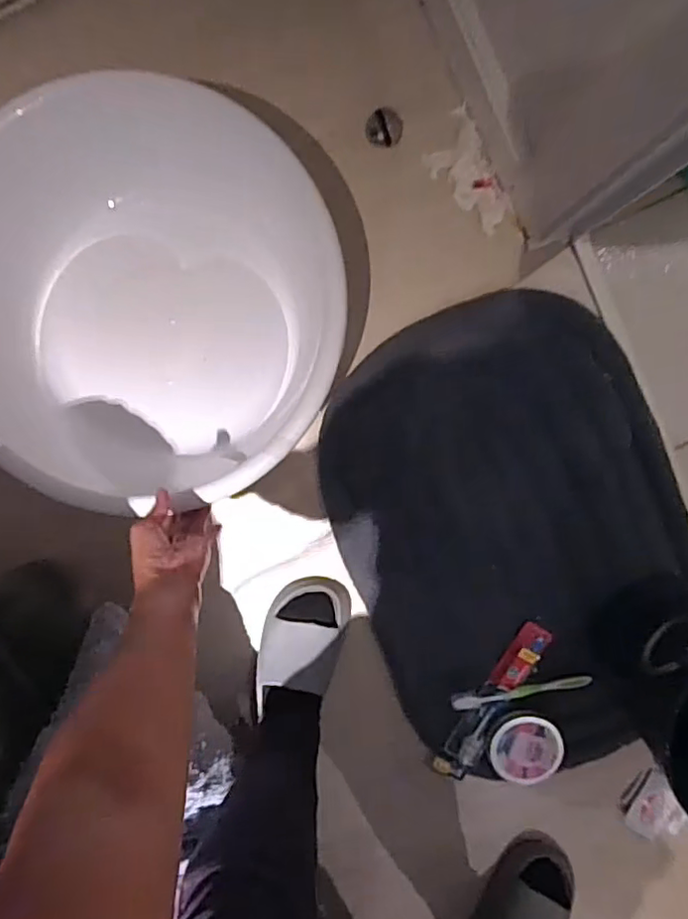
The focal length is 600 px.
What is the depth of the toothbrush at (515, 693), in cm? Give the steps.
Opposite edges: (450, 704), (590, 676)
Actual size across the line of sight ≈ 18.4 cm
Size in the image = √((590 - 450)² + (704 - 676)²) = 143 px
Depth = focal length × actual size / size in the image = 600 × 18.4 / 143 = 77.2 cm
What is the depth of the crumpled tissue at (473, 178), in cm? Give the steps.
Opposite edges: (451, 112), (502, 222)
Actual size across the line of sight ≈ 14.7 cm
Size in the image = √((502 - 451)² + (222 - 112)²) = 121 px
Depth = focal length × actual size / size in the image = 600 × 14.7 / 121 = 72.9 cm
